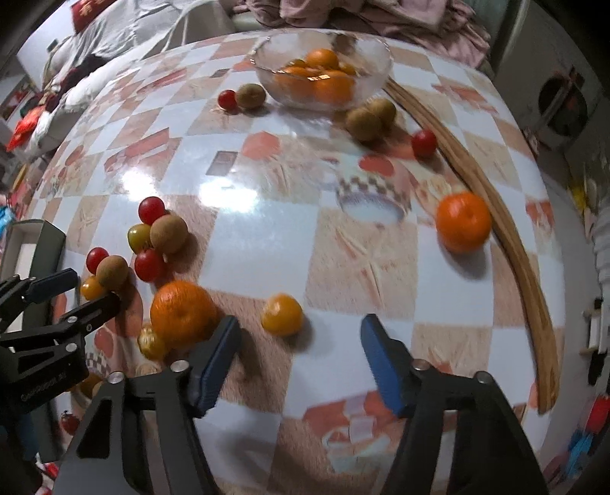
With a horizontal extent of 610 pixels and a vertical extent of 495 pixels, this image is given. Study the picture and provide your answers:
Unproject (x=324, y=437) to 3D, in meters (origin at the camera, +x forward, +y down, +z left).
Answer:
(0.105, 0.101, -0.014)

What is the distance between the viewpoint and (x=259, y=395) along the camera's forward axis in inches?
4.52

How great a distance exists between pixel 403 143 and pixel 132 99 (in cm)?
38.4

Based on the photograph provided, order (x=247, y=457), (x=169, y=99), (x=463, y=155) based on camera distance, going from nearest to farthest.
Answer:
(x=247, y=457), (x=463, y=155), (x=169, y=99)

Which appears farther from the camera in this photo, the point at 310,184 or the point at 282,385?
the point at 310,184

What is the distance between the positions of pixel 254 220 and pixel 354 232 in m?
0.063

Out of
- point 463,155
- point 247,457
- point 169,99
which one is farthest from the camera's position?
point 169,99

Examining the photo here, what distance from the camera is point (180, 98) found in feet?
0.671

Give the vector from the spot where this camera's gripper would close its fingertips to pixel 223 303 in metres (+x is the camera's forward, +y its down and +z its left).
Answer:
(0.003, -0.011, 0.046)

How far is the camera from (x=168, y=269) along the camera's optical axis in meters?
0.140

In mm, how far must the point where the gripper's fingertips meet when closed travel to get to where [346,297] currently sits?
30

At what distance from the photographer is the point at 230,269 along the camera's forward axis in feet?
0.454

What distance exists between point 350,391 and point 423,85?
31.9cm

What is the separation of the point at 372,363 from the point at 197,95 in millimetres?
301

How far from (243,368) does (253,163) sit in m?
0.139

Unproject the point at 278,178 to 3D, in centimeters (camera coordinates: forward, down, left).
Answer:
(15.6, -5.7, 1.4)

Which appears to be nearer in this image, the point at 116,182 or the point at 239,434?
the point at 239,434

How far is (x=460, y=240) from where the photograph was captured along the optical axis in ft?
0.376

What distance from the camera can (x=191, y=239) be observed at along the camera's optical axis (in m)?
0.146

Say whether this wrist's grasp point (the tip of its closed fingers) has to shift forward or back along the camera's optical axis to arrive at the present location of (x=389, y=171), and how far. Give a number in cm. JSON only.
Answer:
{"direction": "forward", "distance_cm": 2.5}

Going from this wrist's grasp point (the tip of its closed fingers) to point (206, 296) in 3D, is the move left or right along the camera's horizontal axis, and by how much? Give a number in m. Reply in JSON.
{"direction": "left", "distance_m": 0.049}

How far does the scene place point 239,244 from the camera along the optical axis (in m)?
0.143

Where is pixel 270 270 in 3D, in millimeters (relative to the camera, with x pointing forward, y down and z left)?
(137, 6, 17)

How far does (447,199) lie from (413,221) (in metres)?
0.029

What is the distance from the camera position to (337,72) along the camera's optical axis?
146 mm

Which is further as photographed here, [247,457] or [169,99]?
[169,99]

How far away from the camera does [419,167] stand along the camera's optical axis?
0.506 feet
